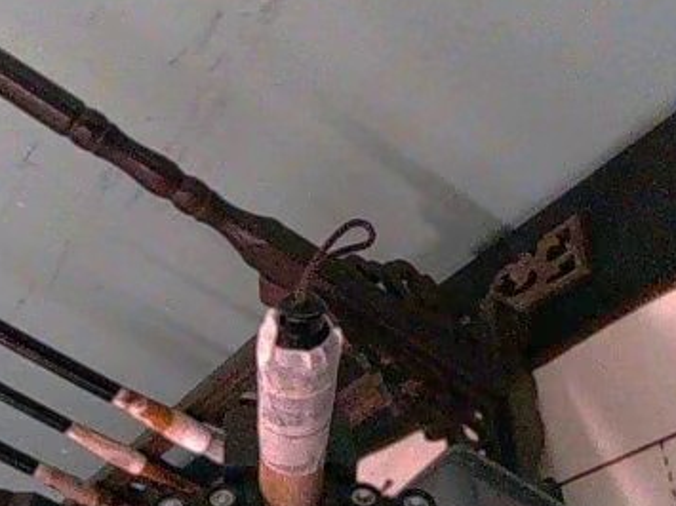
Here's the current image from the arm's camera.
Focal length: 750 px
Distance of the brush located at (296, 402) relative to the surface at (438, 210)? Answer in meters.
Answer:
0.268
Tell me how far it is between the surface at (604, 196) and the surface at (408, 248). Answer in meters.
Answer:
0.109
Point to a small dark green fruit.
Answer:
Not found.
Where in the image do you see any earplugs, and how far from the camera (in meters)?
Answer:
Not in this picture.
